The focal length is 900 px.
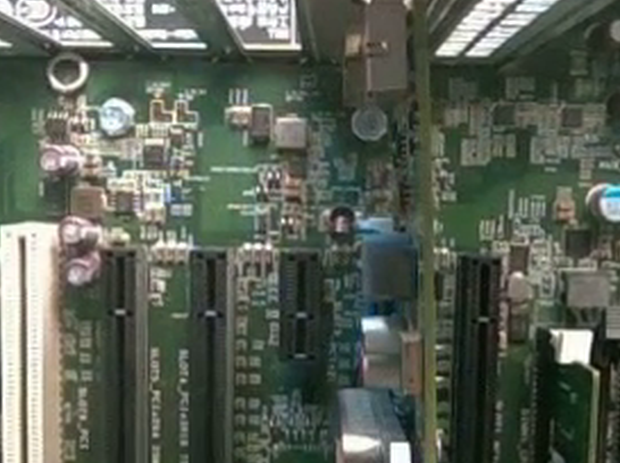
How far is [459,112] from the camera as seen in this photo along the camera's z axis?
0.679 feet

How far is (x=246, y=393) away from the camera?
211mm

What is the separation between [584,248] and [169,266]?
0.097 metres

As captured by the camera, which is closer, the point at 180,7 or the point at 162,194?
the point at 180,7

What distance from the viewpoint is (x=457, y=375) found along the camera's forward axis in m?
0.208

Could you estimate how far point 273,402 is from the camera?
0.211 m

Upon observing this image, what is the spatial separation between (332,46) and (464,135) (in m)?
0.042

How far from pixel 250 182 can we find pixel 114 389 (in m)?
0.058

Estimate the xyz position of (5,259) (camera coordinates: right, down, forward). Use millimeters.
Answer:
(-67, 6, 199)

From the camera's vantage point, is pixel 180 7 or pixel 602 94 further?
pixel 602 94

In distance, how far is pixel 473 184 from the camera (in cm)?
20.8

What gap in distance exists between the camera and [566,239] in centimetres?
20.8

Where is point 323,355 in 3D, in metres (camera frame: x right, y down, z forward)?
(0.003, 0.029, 0.209)

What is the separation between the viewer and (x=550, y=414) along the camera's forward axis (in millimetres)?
202

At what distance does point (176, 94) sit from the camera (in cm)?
20.8

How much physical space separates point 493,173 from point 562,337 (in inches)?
1.62

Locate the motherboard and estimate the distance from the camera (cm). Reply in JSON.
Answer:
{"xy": [289, 164], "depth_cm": 20.9}
